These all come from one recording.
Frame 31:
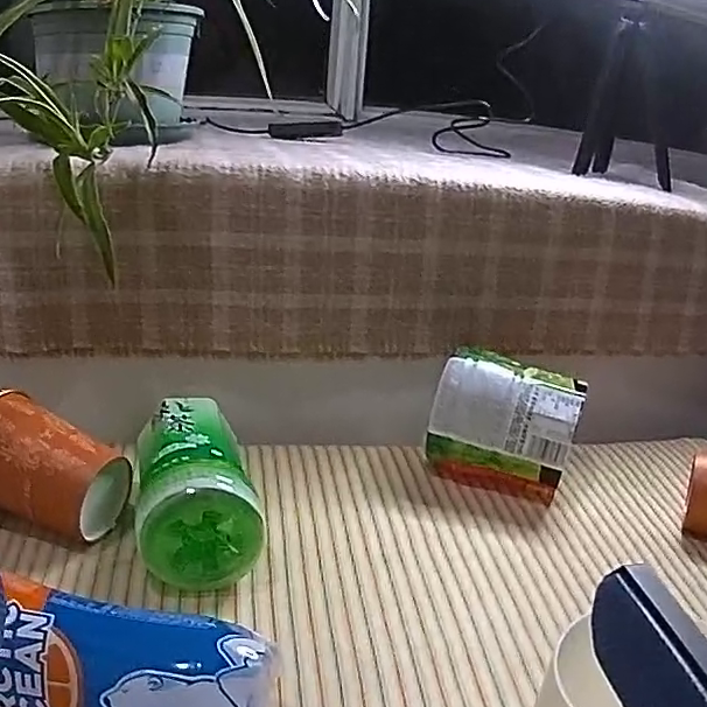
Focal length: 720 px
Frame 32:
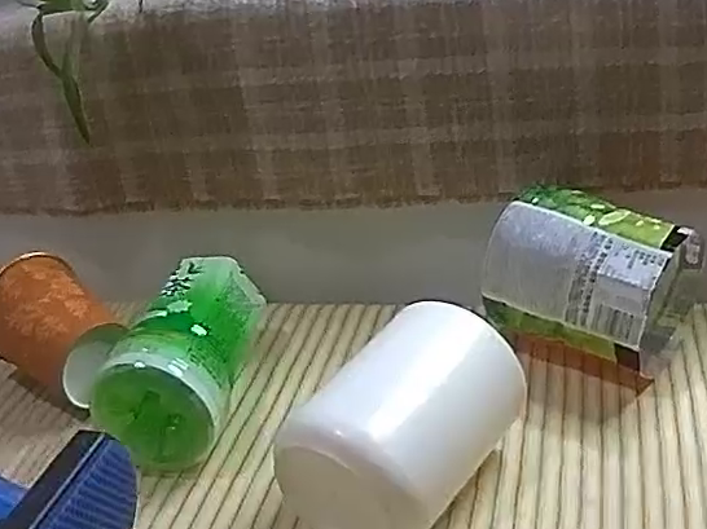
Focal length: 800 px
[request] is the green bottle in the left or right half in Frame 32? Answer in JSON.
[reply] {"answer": "left"}
